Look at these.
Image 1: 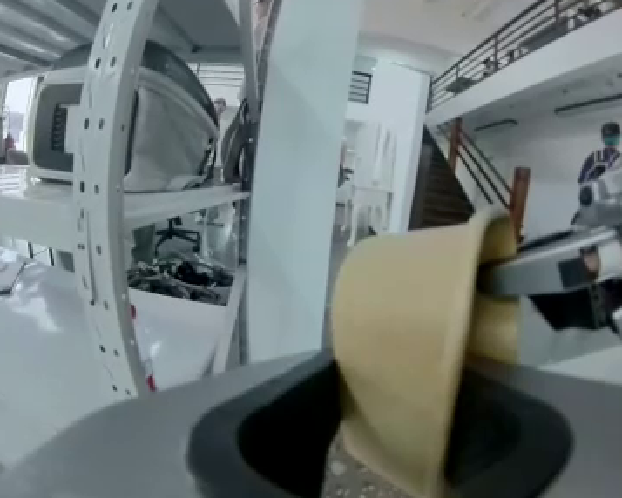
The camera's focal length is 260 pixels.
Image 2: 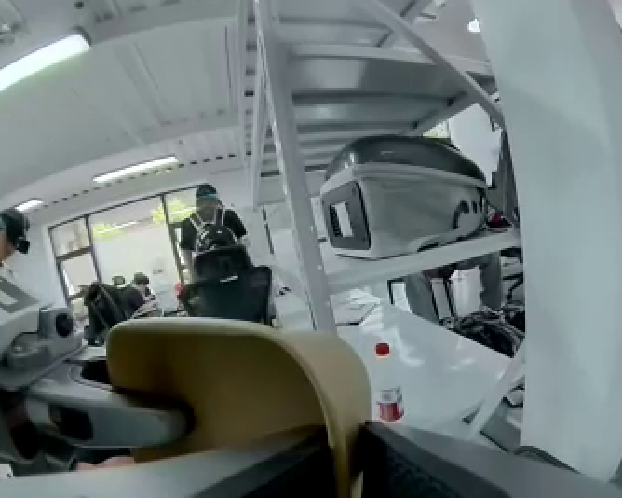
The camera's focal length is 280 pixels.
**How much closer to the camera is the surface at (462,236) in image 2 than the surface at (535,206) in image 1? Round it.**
2.6m

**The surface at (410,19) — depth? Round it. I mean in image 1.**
approx. 4.1m

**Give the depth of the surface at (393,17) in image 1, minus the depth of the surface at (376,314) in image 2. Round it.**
2.8m

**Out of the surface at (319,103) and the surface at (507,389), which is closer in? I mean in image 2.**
the surface at (507,389)

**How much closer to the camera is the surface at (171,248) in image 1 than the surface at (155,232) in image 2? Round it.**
2.4m

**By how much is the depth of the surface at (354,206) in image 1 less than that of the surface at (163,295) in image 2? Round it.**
1.8m

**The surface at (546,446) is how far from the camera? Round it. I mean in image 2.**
approx. 0.4m

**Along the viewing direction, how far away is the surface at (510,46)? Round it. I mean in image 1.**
approx. 2.5m

